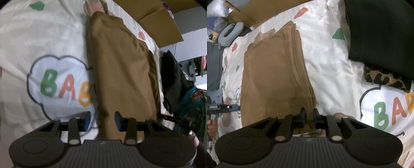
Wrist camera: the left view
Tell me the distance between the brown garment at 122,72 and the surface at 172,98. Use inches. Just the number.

14.2

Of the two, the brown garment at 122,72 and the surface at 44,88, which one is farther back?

brown garment at 122,72

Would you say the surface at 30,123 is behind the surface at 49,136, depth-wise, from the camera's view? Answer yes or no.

yes

